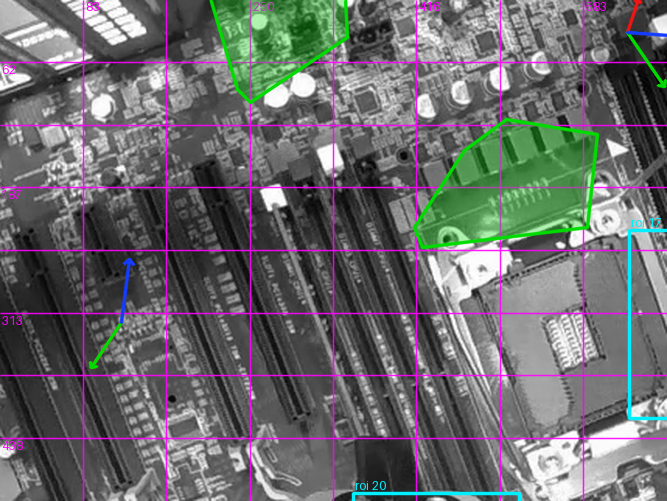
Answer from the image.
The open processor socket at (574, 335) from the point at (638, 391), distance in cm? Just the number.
3.0
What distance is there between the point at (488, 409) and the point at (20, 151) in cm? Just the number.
18.2
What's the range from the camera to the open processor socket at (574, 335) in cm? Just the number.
21.5
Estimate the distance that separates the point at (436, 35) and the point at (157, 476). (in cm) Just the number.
17.9
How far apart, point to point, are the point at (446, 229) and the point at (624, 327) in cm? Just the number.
7.2
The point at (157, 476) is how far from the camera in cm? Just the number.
21.2
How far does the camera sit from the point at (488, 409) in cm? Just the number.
21.2
